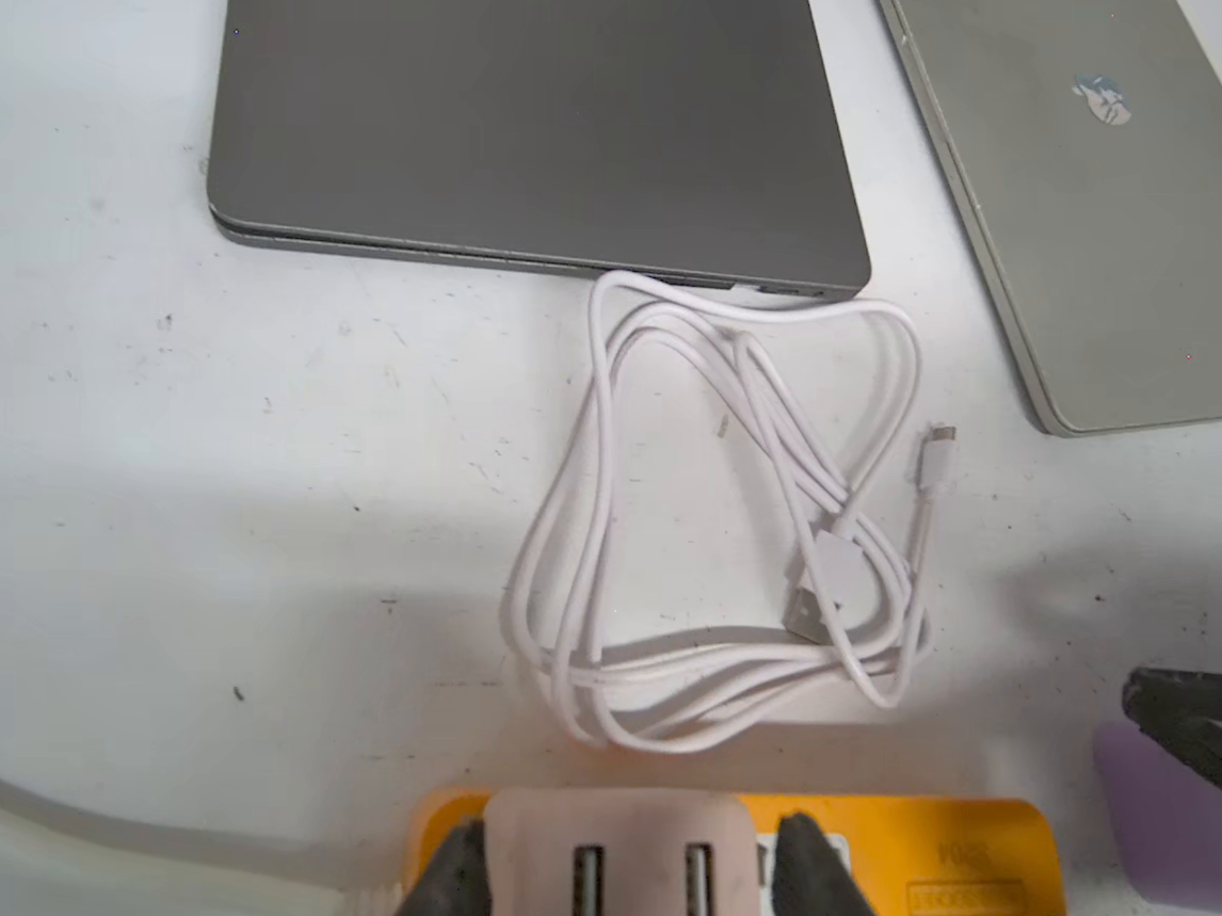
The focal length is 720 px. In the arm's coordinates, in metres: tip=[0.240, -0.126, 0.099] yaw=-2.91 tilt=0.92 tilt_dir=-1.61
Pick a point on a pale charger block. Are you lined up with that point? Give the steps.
Pale charger block: pixel (624, 898)
Where the gripper would land, going straight down: (616, 847)
Gap right in the picture ≈ 0.002 m
Gap up in the picture ≈ -0.006 m
Picture right, in the arm's axes = (cos(yaw), sin(yaw)) = (cos(-2.91), sin(-2.91)) = (-0.973, -0.230)
Picture up, in the arm's axes = (-sin(yaw), cos(yaw)) = (0.230, -0.973)
Move = gap right × picture right + gap up × picture up = 0.002 × (-0.973, -0.230) + (-0.006) × (0.230, -0.973) = (-0.003, 0.005) m
New position = tip + move = (0.240, -0.126) + (-0.003, 0.005) = (0.237, -0.121) m
Length of the move = √((-0.003)² + 0.005²) = 0.006 m
Lined up (within 0.02 m)? 0.006 < 0.02, so yes
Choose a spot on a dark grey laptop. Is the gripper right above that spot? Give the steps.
Dark grey laptop: pixel (525, 73)
Where the gripper would land, going straight down: (616, 847)
Gap right in the picture ≈ -0.008 m
Gap up in the picture ≈ 0.207 m
Picture right, in the arm's axes = (cos(yaw), sin(yaw)) = (cos(-2.91), sin(-2.91)) = (-0.973, -0.230)
Picture up, in the arm's axes = (-sin(yaw), cos(yaw)) = (0.230, -0.973)
Move = gap right × picture right + gap up × picture up = -0.008 × (-0.973, -0.230) + 0.207 × (0.230, -0.973) = (0.055, -0.200) m
New position = tip + move = (0.240, -0.126) + (0.055, -0.200) = (0.295, -0.326) m
Length of the move = √(0.055² + (-0.200)²) = 0.207 m
Lined up (within 0.02 m)? 0.207 ≥ 0.02, so no
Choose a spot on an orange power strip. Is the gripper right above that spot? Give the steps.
Orange power strip: pixel (963, 882)
Where the gripper would land, going straight down: (616, 847)
Gap right in the picture ≈ 0.104 m
Gap up in the picture ≈ -0.014 m
Picture right, in the arm's axes = (cos(yaw), sin(yaw)) = (cos(-2.91), sin(-2.91)) = (-0.973, -0.230)
Picture up, in the arm's axes = (-sin(yaw), cos(yaw)) = (0.230, -0.973)
Move = gap right × picture right + gap up × picture up = 0.104 × (-0.973, -0.230) + (-0.014) × (0.230, -0.973) = (-0.104, -0.010) m
New position = tip + move = (0.240, -0.126) + (-0.104, -0.010) = (0.136, -0.136) m
Length of the move = √((-0.104)² + (-0.010)²) = 0.104 m
Lined up (within 0.02 m)? 0.104 ≥ 0.02, so no
